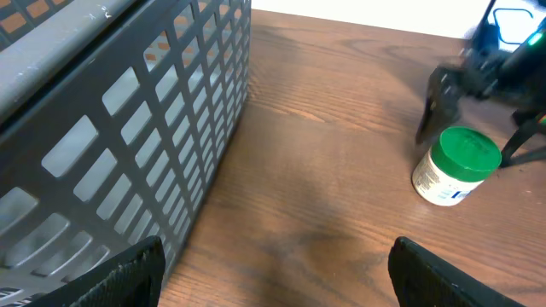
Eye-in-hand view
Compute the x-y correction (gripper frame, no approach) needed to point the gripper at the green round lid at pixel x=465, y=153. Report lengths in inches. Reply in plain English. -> To line the gripper up with the green round lid at pixel x=465, y=153 in its own frame, it should move 8.4 in right and 2.4 in down.
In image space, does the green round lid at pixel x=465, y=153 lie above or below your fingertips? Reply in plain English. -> In the picture, the green round lid at pixel x=465, y=153 is above the fingertips.
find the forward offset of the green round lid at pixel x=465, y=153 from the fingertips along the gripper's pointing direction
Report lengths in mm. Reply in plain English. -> The axial distance from the jaws to the green round lid at pixel x=465, y=153 is 207 mm.
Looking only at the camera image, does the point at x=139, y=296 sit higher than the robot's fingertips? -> No.
